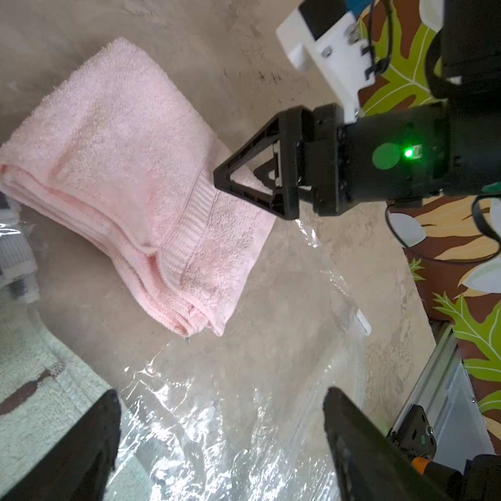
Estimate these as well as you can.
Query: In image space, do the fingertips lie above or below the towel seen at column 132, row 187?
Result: below
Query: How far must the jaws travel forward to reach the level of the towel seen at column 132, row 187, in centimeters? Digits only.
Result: 13.5
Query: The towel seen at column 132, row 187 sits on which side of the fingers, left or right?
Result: left
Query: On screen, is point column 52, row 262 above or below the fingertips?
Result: above
